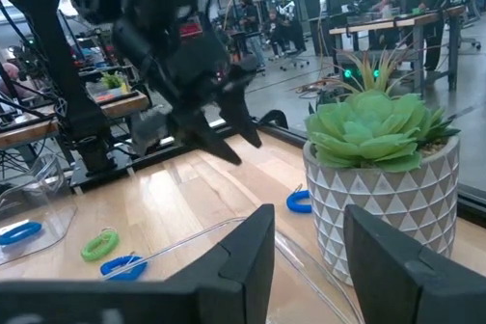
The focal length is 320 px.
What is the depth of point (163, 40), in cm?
33.9
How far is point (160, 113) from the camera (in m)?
0.318
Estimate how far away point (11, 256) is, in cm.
47.1
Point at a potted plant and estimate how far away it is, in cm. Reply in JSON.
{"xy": [381, 149], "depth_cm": 21.1}
